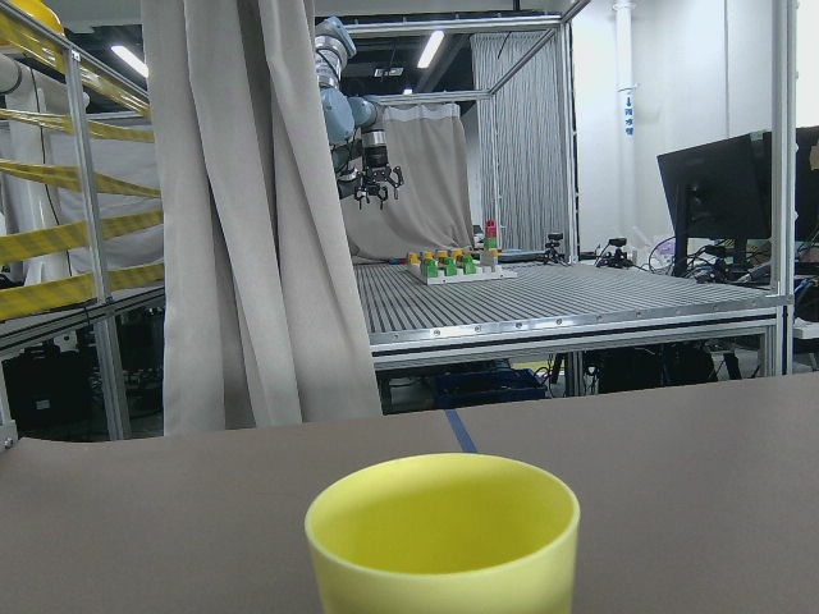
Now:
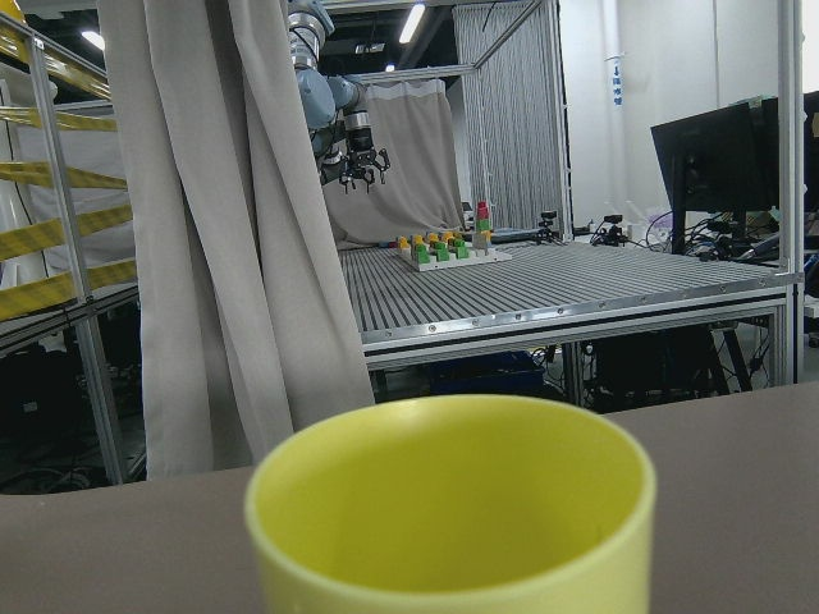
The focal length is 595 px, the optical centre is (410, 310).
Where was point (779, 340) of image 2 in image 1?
[769, 360]
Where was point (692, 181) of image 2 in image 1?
[695, 208]
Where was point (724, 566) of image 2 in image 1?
[668, 502]
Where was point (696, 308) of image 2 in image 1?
[689, 325]
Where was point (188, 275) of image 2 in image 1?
[212, 272]
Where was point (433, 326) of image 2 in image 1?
[437, 331]
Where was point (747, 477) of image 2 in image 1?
[700, 444]
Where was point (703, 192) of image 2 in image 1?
[705, 219]
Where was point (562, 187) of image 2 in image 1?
[570, 211]
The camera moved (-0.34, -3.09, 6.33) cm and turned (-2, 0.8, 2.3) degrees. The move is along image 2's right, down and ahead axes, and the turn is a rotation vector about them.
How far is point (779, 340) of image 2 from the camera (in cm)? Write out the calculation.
Match in image 1: (769, 360)
Lens distortion: small
Corrected for the turn = (769, 360) rotated by (2, -0.8, -2.3) degrees = (758, 325)
Disparity in x = 758 - 779 = -21 px
Pixels from centre = 758 - 410 = 348 px
Depth = (focal length × move right - pixels from centre × move ahead) / disparity = (595 × (-0.34) - 348 × 6.33) / (-21) = (-202.3 - 2202.84) / (-21) = -2405.14 / (-21) = 114.5 cm
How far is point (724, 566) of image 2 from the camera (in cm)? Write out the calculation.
Match in image 1: (668, 502)
Lens distortion: small
Corrected for the turn = (668, 502) rotated by (2, -0.8, -2.3) degrees = (663, 468)
Disparity in y = 468 - 566 = -98 px
Pixels from centre = 468 - 310 = 158 px
Depth = (focal length × move down - pixels from centre × move ahead) / disparity = (595 × (-3.09) - 158 × 6.33) / (-98) = (-1838.55 - 1000.14) / (-98) = -2838.69 / (-98) = 29.0 cm
